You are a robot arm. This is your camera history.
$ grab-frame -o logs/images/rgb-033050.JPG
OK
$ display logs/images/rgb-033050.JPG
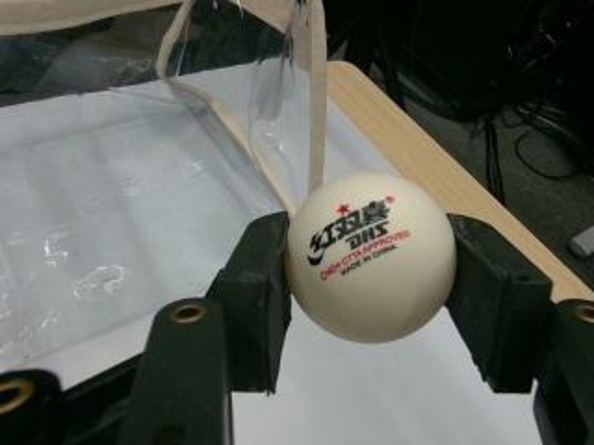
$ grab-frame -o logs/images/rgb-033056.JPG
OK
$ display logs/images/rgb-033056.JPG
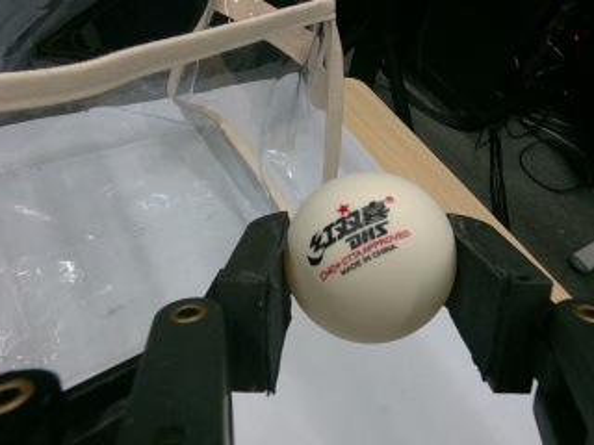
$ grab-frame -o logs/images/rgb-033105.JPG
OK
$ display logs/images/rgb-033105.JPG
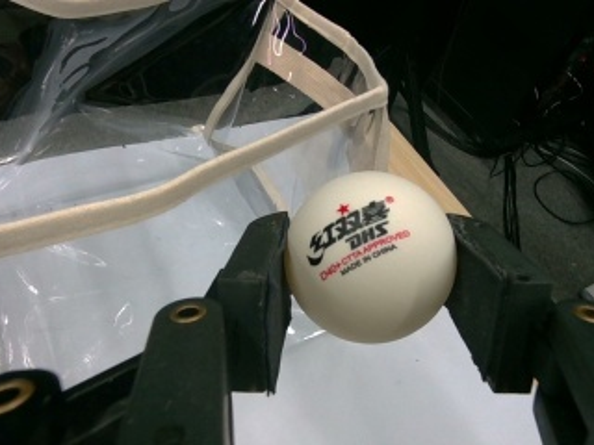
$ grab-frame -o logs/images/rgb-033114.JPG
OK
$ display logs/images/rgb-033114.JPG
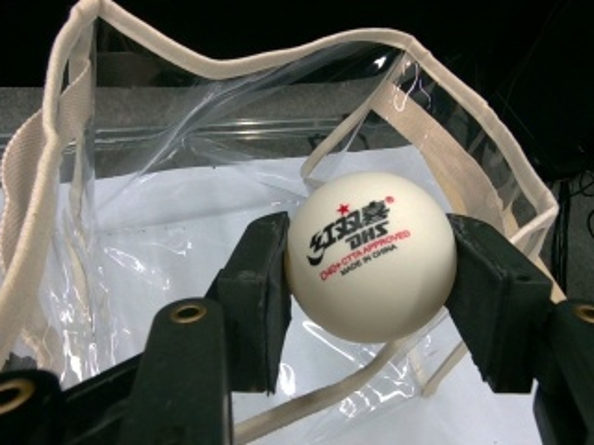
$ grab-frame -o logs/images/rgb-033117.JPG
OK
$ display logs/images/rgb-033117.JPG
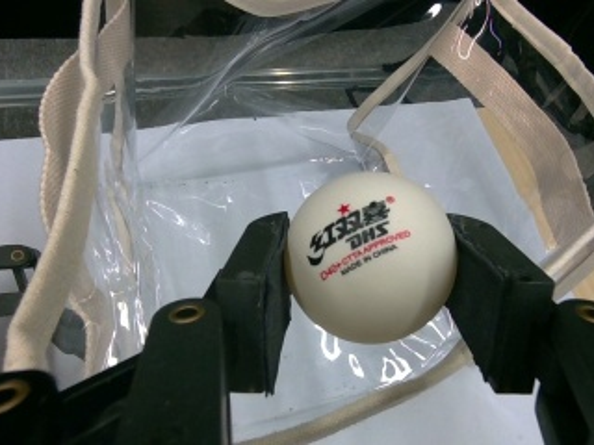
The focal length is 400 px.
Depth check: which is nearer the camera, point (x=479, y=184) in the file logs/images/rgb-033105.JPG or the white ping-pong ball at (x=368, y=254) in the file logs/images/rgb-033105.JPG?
the white ping-pong ball at (x=368, y=254) in the file logs/images/rgb-033105.JPG
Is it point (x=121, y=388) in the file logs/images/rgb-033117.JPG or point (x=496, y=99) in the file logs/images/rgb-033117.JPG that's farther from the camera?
point (x=496, y=99) in the file logs/images/rgb-033117.JPG
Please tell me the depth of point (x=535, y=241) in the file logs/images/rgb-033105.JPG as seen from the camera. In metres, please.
1.285m
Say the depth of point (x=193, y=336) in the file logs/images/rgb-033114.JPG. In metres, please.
0.066m
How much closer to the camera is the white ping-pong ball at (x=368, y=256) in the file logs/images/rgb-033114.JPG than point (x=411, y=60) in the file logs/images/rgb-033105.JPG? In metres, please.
1.259m
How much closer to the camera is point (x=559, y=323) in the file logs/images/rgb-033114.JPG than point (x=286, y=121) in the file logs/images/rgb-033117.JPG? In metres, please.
0.329m
